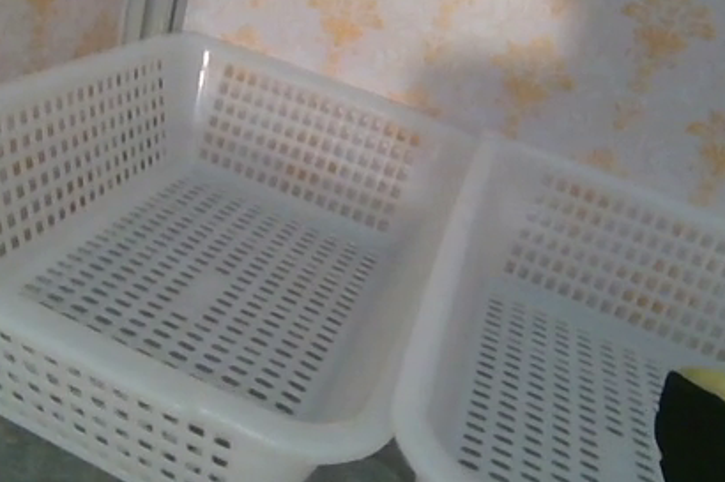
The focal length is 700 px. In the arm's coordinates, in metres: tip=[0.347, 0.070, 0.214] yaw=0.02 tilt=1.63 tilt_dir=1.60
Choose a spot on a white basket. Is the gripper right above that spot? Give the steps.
White basket: pixel (161, 242)
Going straight down, the gripper lands: below the image
Error right in the image: about -0.059 m
Error up in the image: about 0.329 m
Image right, in the arm's axes = (cos(yaw), sin(yaw)) = (cos(0.02), sin(0.02)) = (1.000, 0.020)
Image up, in the arm's axes = (-sin(yaw), cos(yaw)) = (-0.020, 1.000)
Move = error right * image right + error up * image up = -0.059 * (1.000, 0.020) + 0.329 * (-0.020, 1.000) = (-0.066, 0.328) m
New position = tip + move = (0.347, 0.070) + (-0.066, 0.328) = (0.281, 0.398) m
Distance to move = sqrt((-0.066)^2 + 0.328^2) = 0.335 m
Lined up (within 0.02 m)? 0.335 >= 0.02, so no
